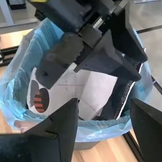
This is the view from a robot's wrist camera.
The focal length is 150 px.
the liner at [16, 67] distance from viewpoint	0.244 m
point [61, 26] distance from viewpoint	0.158 m
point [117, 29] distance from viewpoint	0.193 m
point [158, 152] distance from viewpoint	0.067 m
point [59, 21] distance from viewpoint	0.155 m
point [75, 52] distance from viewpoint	0.130 m
